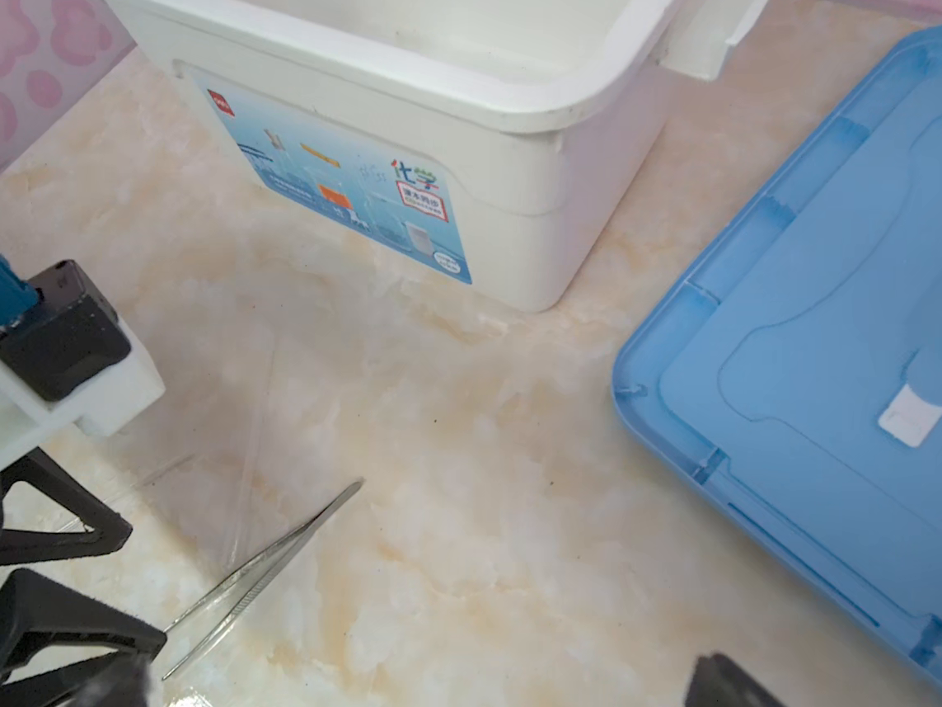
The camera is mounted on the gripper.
Query: Which object has less sideways clearance from the picture's right border, the blue lid @ x=917, y=372 or the white handle @ x=709, y=28?
Result: The blue lid
Query: From the viewpoint of someone looking out from the camera, is the blue lid @ x=917, y=372 on their right or left?
Result: Right
Query: Calling sorted(objects, key=lambda o: o.y) on pixel coordinates with y pointing down, which is first, the white handle @ x=709, y=28 or the blue lid @ x=917, y=372?
Result: The white handle
